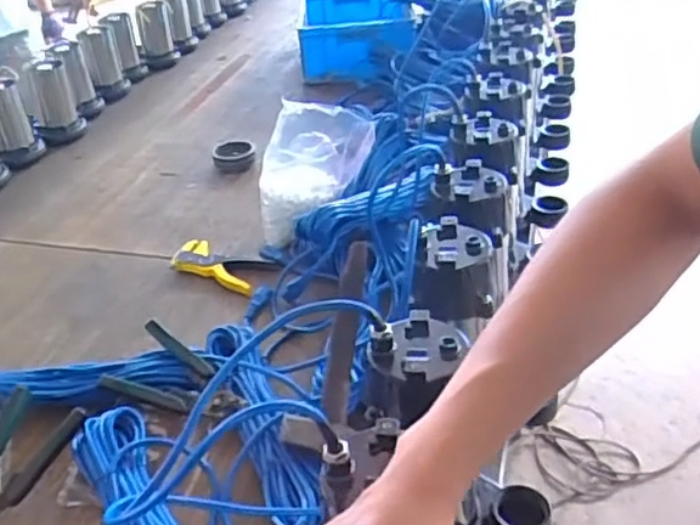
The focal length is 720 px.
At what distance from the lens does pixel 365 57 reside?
5.799 ft

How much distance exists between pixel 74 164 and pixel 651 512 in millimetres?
1503

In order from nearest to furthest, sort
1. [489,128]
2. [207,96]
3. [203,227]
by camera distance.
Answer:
[489,128], [203,227], [207,96]

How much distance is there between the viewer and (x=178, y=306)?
3.528 ft

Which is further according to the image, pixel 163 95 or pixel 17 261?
pixel 163 95

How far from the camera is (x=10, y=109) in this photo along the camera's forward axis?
1509 mm

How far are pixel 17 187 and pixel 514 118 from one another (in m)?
1.010

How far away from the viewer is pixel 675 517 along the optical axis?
165.3 centimetres

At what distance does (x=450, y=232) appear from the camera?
75.4cm

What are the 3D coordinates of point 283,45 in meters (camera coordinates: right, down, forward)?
(-0.203, -0.662, 2.169)

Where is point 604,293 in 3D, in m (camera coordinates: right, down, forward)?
(0.157, 0.019, 0.456)

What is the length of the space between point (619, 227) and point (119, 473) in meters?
0.571

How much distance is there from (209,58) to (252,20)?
1.242ft

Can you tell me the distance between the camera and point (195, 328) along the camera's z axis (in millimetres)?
1064

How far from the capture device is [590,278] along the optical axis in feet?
1.482

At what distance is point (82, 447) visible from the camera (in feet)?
2.646

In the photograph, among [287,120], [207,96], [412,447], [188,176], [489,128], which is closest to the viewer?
[412,447]

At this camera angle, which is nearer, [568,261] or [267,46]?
[568,261]

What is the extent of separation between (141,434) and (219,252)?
413mm

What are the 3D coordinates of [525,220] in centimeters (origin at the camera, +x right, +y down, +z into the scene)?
(28.5, -6.9, 118.9)

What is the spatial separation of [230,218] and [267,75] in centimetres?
81.6

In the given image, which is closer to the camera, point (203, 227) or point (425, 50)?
point (203, 227)

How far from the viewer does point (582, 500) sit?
1.720 metres
